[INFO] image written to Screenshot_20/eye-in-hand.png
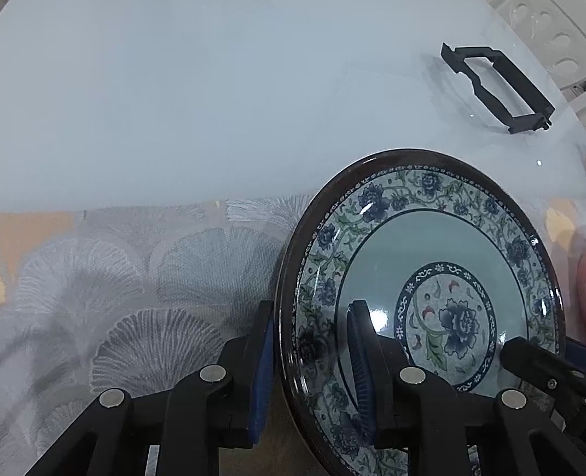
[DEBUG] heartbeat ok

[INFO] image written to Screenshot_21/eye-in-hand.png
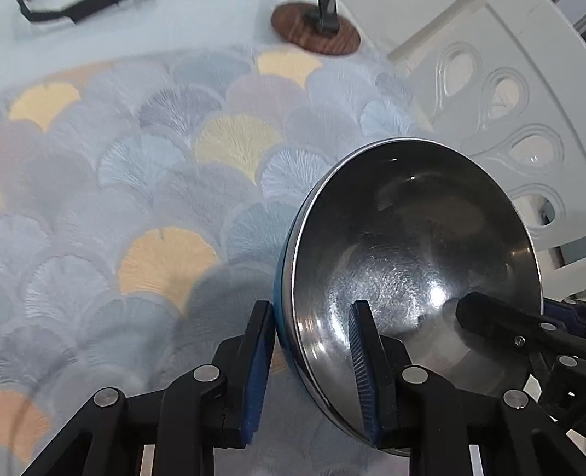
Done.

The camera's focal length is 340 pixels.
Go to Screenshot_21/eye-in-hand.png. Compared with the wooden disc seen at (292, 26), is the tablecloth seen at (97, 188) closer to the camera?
yep
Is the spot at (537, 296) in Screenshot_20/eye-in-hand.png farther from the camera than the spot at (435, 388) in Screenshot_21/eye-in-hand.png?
yep
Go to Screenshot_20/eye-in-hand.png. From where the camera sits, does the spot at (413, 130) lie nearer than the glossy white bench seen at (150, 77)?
nope
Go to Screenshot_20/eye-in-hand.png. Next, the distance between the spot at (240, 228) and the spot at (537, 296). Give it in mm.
168 millimetres
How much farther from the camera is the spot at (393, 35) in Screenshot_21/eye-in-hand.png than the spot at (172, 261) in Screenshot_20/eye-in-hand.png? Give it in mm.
226 millimetres
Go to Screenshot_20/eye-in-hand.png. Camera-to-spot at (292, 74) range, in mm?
203 millimetres
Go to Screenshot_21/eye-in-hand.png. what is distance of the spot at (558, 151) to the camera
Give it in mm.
245 millimetres
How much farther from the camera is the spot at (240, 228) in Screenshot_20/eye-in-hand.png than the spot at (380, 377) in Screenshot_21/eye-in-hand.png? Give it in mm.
63 millimetres
